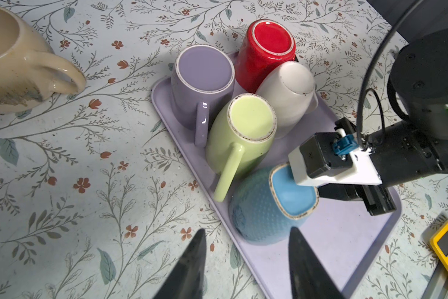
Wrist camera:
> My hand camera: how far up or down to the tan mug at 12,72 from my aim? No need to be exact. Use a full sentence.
The TCP, moving up or down in the tool frame to center on the tan mug at 12,72, needs to go 4 cm up.
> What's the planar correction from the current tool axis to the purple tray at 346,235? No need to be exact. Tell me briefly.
Shift 15 cm to the right and 19 cm down.
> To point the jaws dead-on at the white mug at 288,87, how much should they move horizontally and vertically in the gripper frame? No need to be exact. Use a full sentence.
Along its own axes, the gripper should go toward the white mug at 288,87 by 5 cm to the right and 1 cm up.
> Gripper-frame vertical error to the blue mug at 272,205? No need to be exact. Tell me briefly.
Go 7 cm down.
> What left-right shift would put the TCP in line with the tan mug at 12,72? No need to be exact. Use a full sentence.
Laterally, the tan mug at 12,72 lies away from the gripper tips by 24 cm to the left.
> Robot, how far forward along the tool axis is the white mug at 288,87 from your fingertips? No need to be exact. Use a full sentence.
Along where the gripper points, the separation between its tips and the white mug at 288,87 is 19 cm.
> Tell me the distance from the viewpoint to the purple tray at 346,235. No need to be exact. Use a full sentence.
From where the picture was taken, the purple tray is about 30 cm away.
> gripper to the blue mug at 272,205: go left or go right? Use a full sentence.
Relative to my fingers, the blue mug at 272,205 is on my right.
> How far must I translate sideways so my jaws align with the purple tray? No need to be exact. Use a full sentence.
I need to move sideways to line up with the purple tray, and the move is 15 cm to the right.
